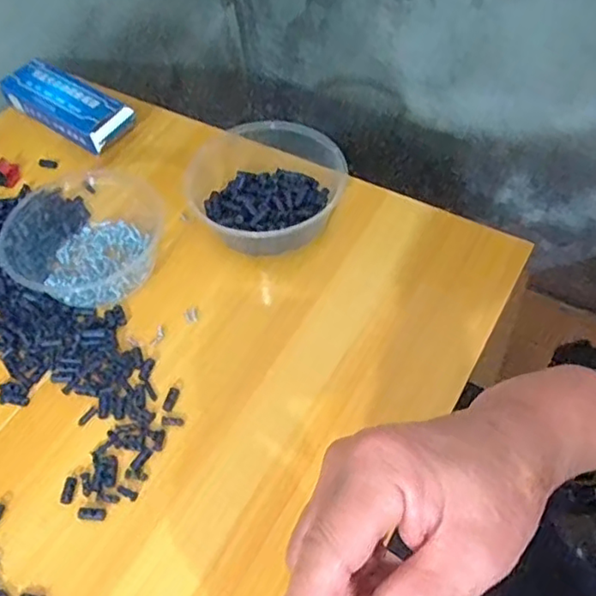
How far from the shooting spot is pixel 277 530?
1.425 ft

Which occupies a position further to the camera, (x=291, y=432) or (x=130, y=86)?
(x=130, y=86)

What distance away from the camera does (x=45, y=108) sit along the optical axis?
2.193 feet

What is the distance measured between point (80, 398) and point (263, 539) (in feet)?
0.60

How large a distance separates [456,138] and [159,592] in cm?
76.6

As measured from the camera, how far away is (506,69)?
2.739ft

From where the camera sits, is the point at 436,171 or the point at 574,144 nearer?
the point at 574,144

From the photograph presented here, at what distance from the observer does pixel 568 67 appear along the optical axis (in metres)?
0.78

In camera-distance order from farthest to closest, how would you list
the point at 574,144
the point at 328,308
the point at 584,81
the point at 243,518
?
the point at 574,144 > the point at 584,81 > the point at 328,308 > the point at 243,518

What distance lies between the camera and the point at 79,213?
0.60 meters

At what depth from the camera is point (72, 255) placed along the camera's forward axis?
0.57m

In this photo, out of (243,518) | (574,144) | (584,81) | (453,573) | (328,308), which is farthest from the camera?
(574,144)

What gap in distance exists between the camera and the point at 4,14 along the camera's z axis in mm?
734

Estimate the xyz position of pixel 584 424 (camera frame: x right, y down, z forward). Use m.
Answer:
(0.125, 0.055, 0.274)

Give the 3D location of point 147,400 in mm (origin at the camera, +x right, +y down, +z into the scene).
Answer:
(-118, 81, 491)

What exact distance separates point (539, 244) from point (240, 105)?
0.56m

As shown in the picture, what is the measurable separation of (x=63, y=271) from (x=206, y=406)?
0.621ft

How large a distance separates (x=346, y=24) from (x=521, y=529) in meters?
0.83

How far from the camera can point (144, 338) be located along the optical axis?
0.52m

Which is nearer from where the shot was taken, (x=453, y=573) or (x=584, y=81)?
(x=453, y=573)

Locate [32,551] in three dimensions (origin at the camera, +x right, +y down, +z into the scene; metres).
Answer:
(-0.183, 0.175, 0.431)

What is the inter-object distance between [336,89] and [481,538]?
0.87 meters

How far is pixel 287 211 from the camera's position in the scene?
0.56m
